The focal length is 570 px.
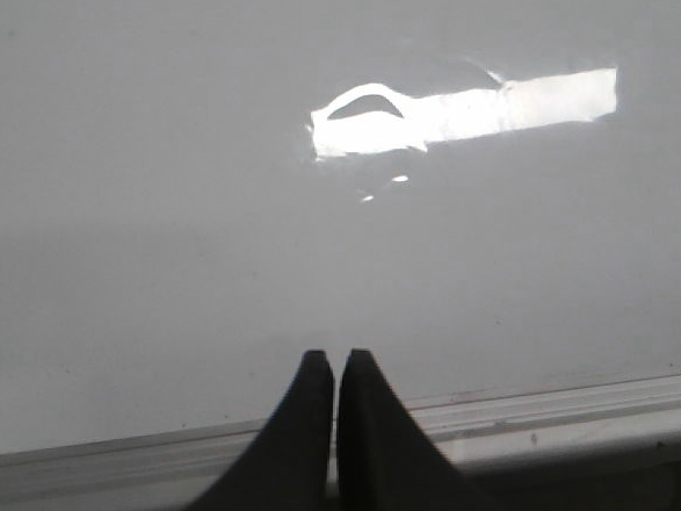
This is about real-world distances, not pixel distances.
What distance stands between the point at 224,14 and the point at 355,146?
0.06 m

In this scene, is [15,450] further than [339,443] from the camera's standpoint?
Yes

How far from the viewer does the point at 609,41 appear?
0.19m

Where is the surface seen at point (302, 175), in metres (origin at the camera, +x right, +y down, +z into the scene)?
(-0.012, -0.024, 0.172)

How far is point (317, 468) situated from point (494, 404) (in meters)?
0.10

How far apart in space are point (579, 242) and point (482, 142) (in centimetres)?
4.2

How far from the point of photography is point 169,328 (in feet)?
0.53

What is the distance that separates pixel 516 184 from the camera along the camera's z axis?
0.18 meters

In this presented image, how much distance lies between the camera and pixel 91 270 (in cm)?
16.4

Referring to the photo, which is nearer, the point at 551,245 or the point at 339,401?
the point at 339,401

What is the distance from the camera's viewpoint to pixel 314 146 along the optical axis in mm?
175

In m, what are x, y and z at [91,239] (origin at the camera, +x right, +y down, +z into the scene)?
(-0.072, -0.005, 0.165)

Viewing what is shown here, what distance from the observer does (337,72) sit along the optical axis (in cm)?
18.0

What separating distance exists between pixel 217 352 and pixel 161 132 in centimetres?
6.7

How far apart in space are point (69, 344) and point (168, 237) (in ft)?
0.13

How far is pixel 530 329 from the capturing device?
0.17 m

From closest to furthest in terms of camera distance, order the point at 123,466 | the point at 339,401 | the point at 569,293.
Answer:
the point at 339,401
the point at 123,466
the point at 569,293

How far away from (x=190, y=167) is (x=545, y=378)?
12.0 cm

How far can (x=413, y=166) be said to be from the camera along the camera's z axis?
0.18 meters

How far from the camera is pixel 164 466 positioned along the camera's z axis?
150 mm

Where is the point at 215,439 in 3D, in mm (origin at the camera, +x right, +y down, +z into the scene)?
(-33, 48, 153)

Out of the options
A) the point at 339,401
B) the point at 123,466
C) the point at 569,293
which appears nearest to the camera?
the point at 339,401

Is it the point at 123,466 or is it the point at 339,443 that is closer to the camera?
the point at 339,443
